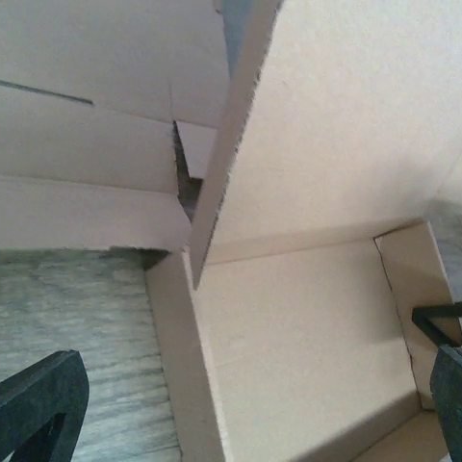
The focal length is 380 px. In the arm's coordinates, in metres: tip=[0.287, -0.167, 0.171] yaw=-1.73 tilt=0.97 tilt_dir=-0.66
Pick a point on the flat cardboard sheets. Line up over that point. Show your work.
Flat cardboard sheets: pixel (61, 115)
Where the gripper would land: (101, 377)
Gap right in the image ≈ -0.049 m
Gap up in the image ≈ 0.162 m
Image right, in the arm's axes = (cos(yaw), sin(yaw)) = (cos(-1.73), sin(-1.73)) = (-0.159, -0.987)
Image up, in the arm's axes = (-sin(yaw), cos(yaw)) = (0.987, -0.159)
Move = gap right × image right + gap up × image up = -0.049 × (-0.159, -0.987) + 0.162 × (0.987, -0.159) = (0.168, 0.023) m
Target = tip + move = (0.287, -0.167) + (0.168, 0.023) = (0.455, -0.144) m
Length of the move = √(0.168² + 0.023²) = 0.170 m
Lined up already (within 0.02 m)? 0.170 ≥ 0.02, so no
